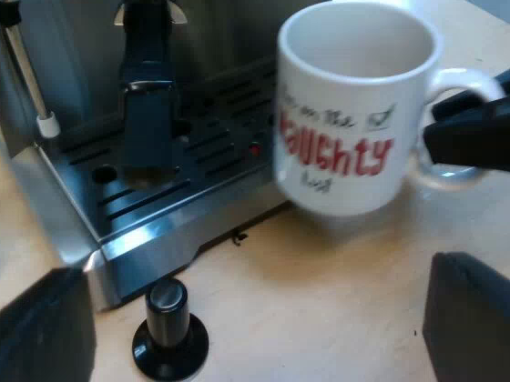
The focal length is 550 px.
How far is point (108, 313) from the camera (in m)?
0.382
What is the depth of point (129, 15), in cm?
28.3
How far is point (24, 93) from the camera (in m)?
0.383
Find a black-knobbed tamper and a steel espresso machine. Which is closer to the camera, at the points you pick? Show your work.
Black-knobbed tamper: pixel (168, 327), depth ≈ 32.2 cm
Steel espresso machine: pixel (216, 27), depth ≈ 45.2 cm
Comparison: 32.2 < 45.2
Answer: black-knobbed tamper
